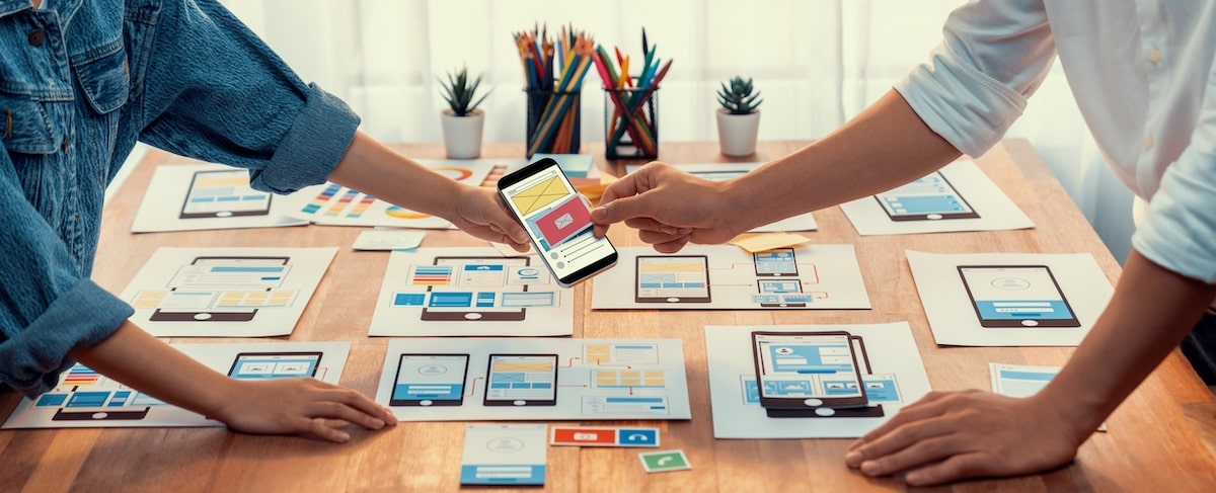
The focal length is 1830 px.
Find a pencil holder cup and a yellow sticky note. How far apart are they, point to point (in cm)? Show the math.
Pencil holder cup: pixel (631, 122), depth ~ 235.3 cm
Yellow sticky note: pixel (766, 241), depth ~ 209.4 cm
Gap in the image plane ~ 21.4 cm
Depth gap = 235.3 - 209.4 = 25.9 cm
Distance = sqrt(gap in the image plane**2 + depth gap**2) = sqrt(21.4**2 + 25.9**2) = 33.6 cm
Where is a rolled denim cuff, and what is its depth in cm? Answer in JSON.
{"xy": [310, 145], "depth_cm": 192.1}
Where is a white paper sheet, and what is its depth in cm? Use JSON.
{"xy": [578, 379], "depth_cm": 180.6}
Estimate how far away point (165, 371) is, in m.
1.704
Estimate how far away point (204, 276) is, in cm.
203.1
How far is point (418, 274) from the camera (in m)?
2.035
